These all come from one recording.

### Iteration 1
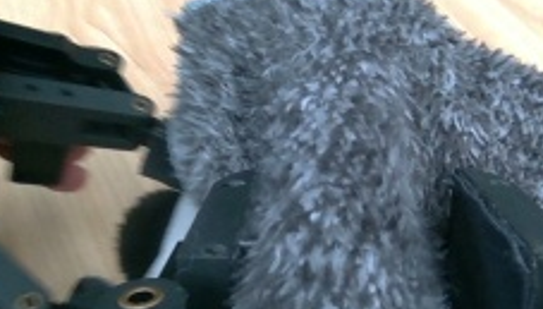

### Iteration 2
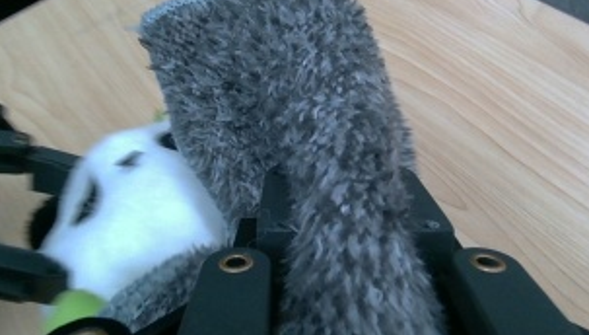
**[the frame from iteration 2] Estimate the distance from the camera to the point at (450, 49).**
about 0.313 m

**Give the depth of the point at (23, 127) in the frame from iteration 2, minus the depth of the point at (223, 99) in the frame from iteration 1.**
0.208 m

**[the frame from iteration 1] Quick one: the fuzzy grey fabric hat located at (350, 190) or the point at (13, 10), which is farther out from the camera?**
the point at (13, 10)

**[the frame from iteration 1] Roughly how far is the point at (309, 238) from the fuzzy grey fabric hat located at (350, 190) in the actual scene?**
about 0.011 m

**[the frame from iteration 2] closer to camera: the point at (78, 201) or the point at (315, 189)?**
the point at (315, 189)

